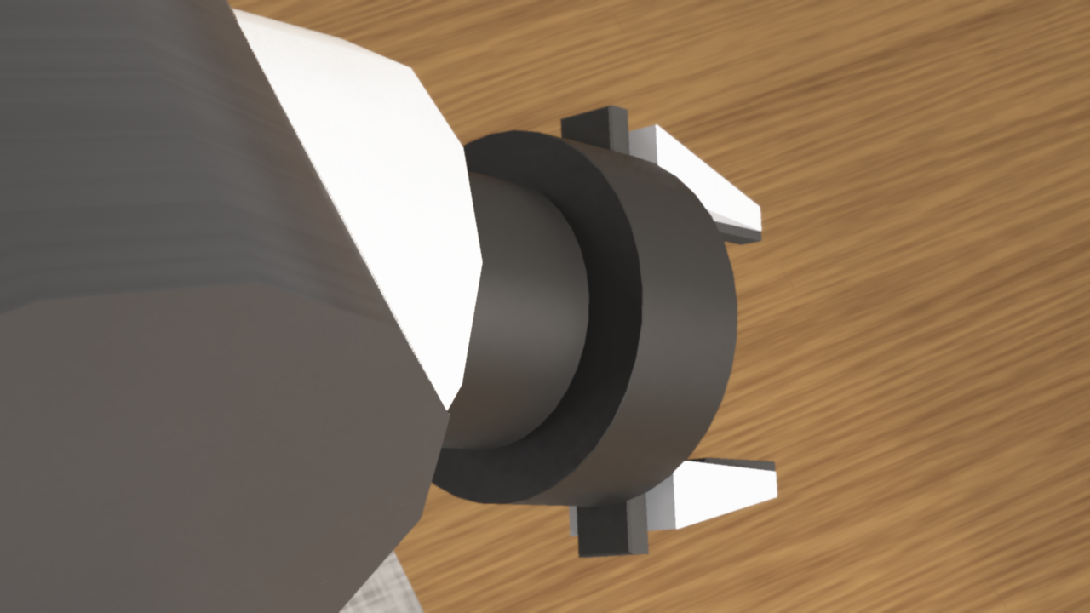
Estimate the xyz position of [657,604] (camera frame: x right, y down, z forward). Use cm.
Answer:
(10.3, 27.2, 165.6)

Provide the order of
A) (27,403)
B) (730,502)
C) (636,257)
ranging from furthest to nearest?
1. (730,502)
2. (636,257)
3. (27,403)

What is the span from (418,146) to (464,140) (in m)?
1.700

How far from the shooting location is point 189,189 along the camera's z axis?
20.0cm

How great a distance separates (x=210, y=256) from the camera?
0.194 metres

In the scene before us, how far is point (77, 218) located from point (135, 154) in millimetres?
13

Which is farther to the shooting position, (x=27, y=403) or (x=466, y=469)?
(x=466, y=469)

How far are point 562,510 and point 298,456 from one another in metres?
1.494

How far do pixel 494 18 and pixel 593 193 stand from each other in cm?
176.9

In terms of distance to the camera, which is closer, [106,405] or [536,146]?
[106,405]

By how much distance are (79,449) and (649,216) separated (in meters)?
0.145

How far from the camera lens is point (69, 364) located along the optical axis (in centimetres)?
19.0

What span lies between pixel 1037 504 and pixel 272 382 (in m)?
1.600

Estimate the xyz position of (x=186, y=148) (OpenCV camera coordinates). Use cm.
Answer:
(-4.0, -1.8, 20.4)

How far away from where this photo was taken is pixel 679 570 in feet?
5.499

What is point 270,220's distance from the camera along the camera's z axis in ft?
0.680

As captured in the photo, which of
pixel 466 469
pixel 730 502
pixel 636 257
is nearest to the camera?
pixel 636 257

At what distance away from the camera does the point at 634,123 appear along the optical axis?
198.1 cm

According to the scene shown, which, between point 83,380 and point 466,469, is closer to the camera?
point 83,380

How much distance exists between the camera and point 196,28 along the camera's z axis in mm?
230

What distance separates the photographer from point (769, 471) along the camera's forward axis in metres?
0.394

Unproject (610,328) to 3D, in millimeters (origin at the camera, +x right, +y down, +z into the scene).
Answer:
(11, 4, 320)

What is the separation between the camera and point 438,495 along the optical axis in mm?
1716
